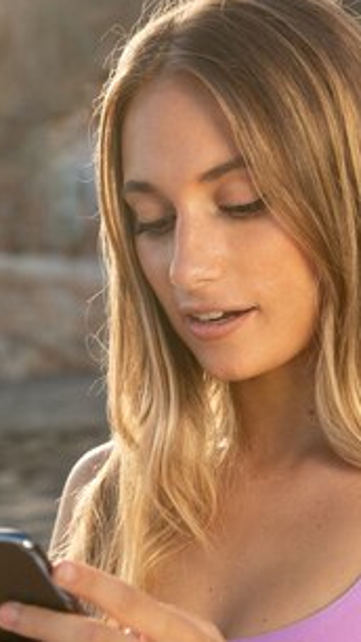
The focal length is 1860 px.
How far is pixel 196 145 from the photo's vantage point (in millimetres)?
2086

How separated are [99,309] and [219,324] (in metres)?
13.5

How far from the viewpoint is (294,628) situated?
1.92 m

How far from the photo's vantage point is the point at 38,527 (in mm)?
9523

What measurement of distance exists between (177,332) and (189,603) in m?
0.38

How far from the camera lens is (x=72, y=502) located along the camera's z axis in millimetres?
2479

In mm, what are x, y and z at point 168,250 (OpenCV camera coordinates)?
(-13, -81, 2149)

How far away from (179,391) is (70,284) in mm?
13158

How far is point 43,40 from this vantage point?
98.4ft

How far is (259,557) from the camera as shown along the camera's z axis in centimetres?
208

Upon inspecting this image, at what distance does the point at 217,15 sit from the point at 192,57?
0.24 ft

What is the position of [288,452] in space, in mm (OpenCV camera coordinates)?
(129, 157, 2223)

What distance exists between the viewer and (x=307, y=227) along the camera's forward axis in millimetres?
2068

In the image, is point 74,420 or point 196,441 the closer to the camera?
point 196,441

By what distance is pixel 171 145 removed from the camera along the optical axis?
2.10m

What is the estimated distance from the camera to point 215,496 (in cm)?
224

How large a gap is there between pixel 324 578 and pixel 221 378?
32 centimetres

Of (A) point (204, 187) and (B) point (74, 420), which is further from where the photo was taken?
(B) point (74, 420)

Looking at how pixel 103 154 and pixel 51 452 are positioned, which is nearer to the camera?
pixel 103 154

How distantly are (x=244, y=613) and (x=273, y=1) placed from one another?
0.70 meters

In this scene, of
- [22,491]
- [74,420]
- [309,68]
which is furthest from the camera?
[74,420]

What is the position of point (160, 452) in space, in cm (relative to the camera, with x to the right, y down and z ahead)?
(-2, 16, 229)

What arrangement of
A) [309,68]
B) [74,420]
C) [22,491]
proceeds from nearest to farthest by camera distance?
1. [309,68]
2. [22,491]
3. [74,420]
